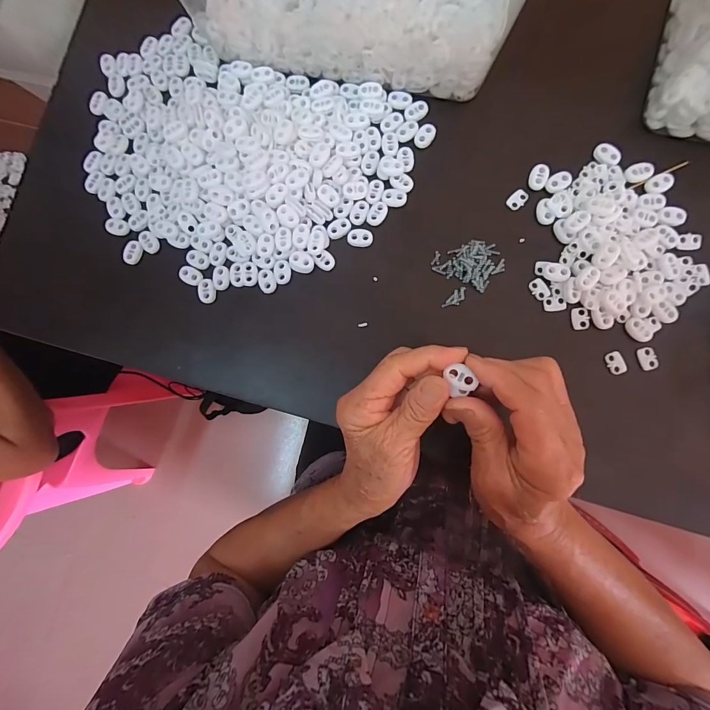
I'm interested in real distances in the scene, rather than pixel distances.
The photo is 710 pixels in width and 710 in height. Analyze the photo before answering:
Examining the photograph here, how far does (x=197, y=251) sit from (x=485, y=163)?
10.86 inches

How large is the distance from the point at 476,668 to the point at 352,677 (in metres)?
0.083

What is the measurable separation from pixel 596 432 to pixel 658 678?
166mm

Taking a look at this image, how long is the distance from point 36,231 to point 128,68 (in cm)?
22.0

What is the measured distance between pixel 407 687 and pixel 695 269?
0.378 meters

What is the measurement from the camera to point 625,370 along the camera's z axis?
0.985 feet

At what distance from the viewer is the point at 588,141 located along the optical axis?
31.8 centimetres

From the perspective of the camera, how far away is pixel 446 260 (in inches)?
12.56

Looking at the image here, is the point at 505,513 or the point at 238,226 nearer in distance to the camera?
the point at 505,513

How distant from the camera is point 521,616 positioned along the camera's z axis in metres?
0.247

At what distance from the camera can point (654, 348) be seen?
30.0cm

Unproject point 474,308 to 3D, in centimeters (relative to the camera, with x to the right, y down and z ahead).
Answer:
(10.6, -4.1, 31.7)

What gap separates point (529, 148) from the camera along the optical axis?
1.056ft

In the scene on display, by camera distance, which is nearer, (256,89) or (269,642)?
(269,642)

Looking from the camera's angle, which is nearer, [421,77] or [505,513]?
[505,513]

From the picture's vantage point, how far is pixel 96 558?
1622mm

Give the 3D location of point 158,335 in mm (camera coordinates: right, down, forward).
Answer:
(-383, -38, 698)

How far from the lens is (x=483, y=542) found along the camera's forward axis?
0.331 metres

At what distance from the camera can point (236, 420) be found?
1.085m

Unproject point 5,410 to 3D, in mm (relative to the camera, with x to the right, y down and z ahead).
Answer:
(-513, 82, 525)

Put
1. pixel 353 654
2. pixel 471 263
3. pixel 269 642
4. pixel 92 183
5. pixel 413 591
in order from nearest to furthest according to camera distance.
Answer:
pixel 353 654
pixel 269 642
pixel 413 591
pixel 471 263
pixel 92 183

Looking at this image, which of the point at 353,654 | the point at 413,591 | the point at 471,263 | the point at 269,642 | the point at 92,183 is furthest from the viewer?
the point at 92,183

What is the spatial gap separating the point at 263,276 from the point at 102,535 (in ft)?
6.241
